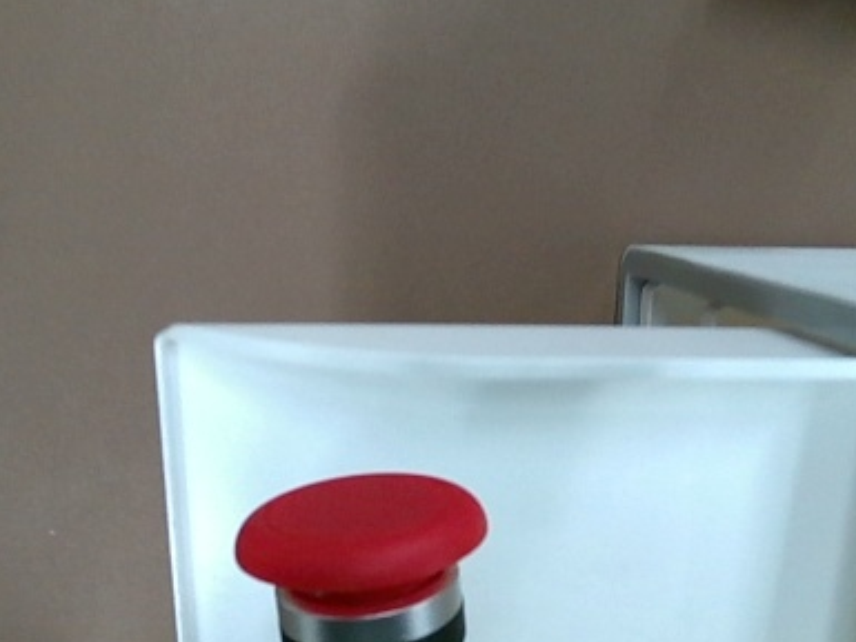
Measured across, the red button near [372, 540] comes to 3.8 centimetres.
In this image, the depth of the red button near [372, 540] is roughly 12.8 centimetres.
